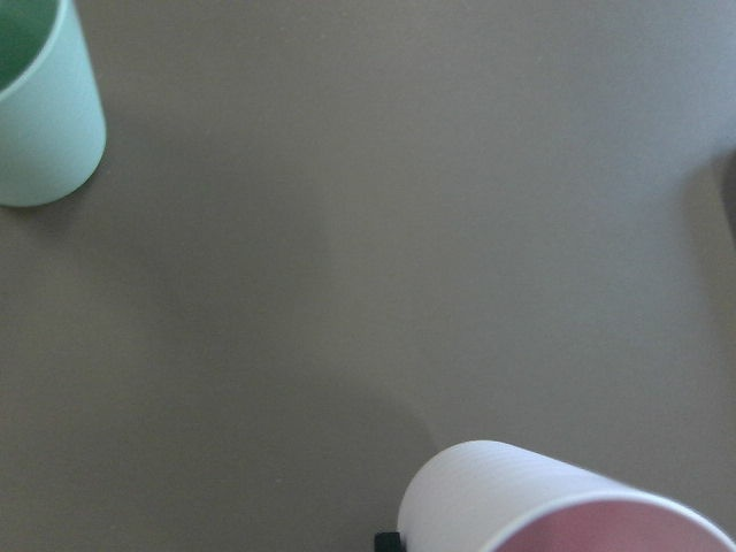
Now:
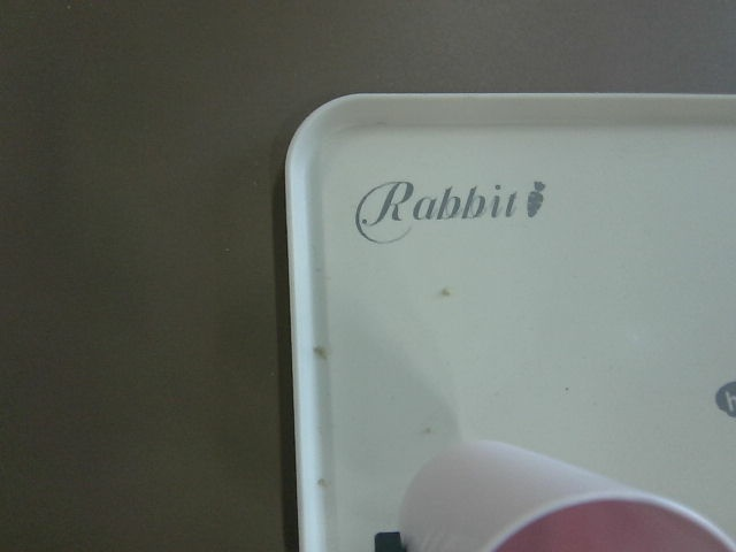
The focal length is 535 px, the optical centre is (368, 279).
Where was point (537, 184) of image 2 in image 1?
out of view
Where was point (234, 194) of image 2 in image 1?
[701, 202]
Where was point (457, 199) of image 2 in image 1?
out of view
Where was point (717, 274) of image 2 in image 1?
out of view
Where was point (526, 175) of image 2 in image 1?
out of view
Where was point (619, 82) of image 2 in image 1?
out of view
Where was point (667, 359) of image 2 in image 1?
out of view
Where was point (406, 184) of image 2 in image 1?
out of view
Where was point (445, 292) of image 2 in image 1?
out of view
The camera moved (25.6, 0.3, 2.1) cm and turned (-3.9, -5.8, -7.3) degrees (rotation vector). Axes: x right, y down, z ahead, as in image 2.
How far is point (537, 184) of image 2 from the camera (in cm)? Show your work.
Same point in image 1: out of view, so can't triangulate
Depth by eye ≈ 24.3 cm
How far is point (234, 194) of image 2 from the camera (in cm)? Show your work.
Same point in image 1: (701, 202)
Lens distortion: small
With the camera's turn undone = (701, 202) rotated by (3.9, 5.8, 7.3) degrees = (796, 208)
Parallax in x = 796 - 234 = 562 px
Pixels from centre = 796 - 368 = 428 px
Depth = (focal length × move right - pixels from centre × move ahead) / parallax = (535 × 25.6 - 428 × 2.1) / 562 = (13696 - 898.8) / 562 = 12797.2 / 562 = 22.8 cm
